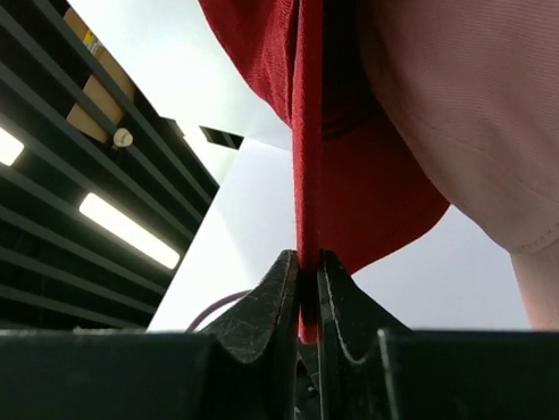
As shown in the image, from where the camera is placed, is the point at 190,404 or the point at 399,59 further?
the point at 399,59

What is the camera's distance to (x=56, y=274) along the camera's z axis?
2.233 metres

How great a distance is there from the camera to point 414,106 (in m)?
0.152

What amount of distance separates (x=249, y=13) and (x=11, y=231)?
6.775 feet

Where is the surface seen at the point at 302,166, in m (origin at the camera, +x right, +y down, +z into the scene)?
(0.007, -0.012, 0.127)

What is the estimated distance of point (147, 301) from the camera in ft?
9.941

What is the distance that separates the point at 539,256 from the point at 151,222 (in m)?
2.761

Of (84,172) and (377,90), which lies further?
(84,172)

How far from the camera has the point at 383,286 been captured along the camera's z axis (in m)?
1.018

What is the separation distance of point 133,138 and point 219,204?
4.627 feet

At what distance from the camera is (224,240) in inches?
42.99

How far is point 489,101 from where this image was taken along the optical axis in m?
0.124

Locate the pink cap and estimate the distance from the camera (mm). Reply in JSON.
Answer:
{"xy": [518, 68], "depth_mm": 112}

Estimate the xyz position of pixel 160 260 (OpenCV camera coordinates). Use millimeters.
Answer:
(-762, 321, 2962)

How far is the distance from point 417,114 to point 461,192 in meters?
0.033

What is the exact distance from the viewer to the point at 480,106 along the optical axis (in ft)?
0.416

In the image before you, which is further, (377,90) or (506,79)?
(377,90)

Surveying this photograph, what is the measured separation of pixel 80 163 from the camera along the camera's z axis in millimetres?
2102
